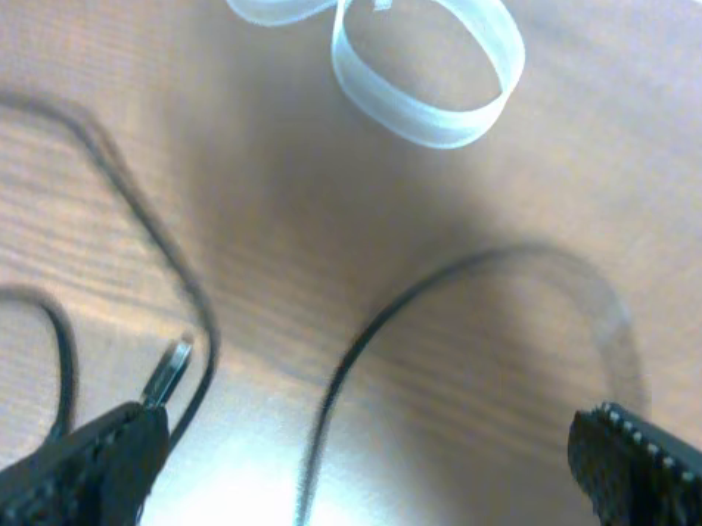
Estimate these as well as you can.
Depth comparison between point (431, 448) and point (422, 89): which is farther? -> point (422, 89)
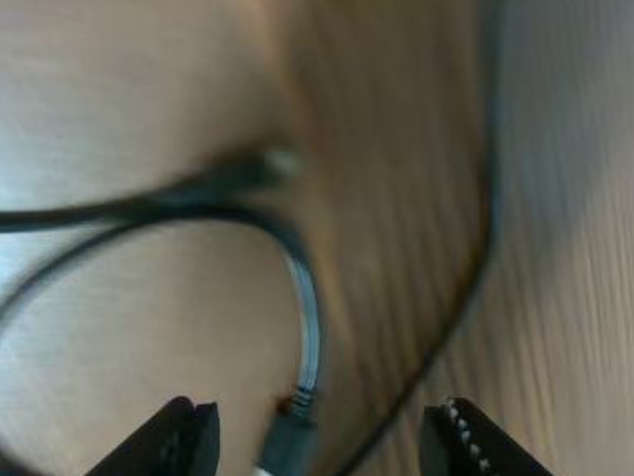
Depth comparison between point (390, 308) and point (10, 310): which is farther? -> point (390, 308)
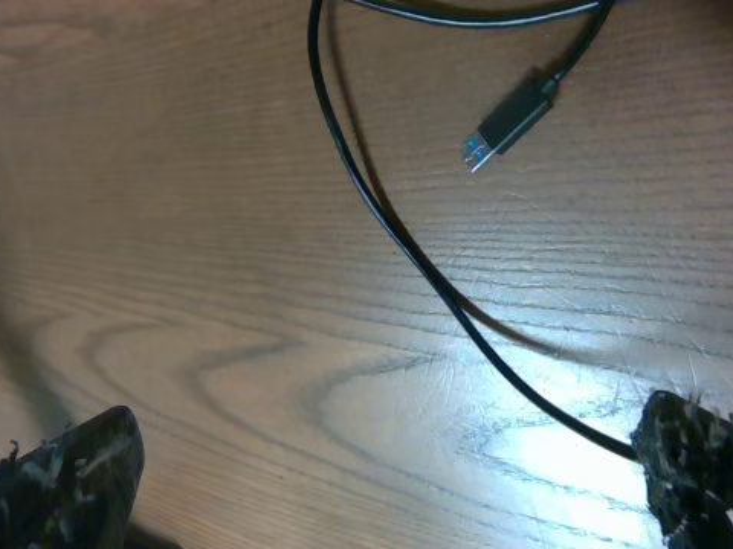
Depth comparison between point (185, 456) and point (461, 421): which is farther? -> point (185, 456)
